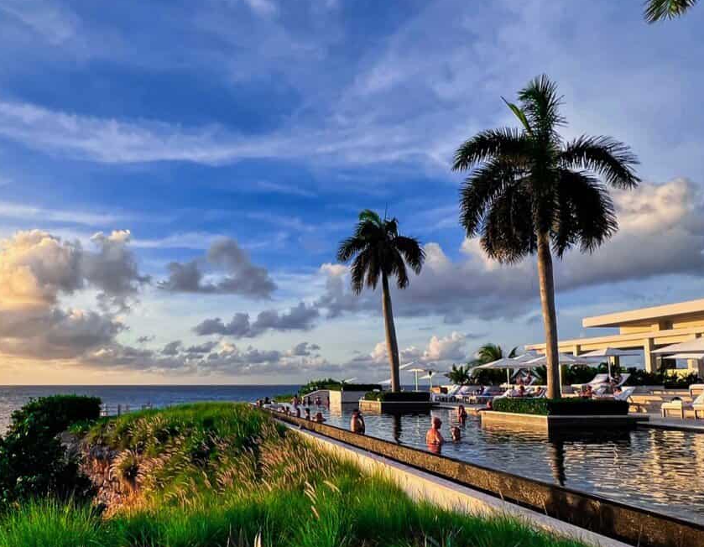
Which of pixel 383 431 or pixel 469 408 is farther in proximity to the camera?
pixel 469 408

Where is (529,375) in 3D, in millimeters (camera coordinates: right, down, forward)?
(12770, 7314, 48160)

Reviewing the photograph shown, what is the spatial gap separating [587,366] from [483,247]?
3096 cm

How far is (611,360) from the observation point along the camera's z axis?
143ft

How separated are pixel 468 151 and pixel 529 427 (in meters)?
9.31

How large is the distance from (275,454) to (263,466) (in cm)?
77

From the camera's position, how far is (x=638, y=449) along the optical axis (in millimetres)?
14301

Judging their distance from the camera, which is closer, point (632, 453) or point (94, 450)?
point (632, 453)

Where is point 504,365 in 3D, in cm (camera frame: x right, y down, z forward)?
(794, 474, 3474)

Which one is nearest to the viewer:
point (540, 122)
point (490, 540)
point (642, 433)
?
point (490, 540)

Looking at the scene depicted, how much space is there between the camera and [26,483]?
535 inches

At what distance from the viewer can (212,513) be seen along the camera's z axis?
606cm

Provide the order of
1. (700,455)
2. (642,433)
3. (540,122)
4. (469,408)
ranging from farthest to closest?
(469,408)
(540,122)
(642,433)
(700,455)

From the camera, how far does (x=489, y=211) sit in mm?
22777

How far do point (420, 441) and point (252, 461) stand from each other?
20.6ft

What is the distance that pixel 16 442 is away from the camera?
14057 millimetres

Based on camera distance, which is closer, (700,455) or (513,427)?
(700,455)

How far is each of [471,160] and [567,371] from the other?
24.8 m

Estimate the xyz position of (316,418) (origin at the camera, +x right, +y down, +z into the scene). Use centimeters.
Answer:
(-121, 508, 2407)

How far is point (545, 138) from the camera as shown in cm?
2183

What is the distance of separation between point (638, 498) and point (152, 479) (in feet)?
33.5

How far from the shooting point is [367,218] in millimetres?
38677

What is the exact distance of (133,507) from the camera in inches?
528
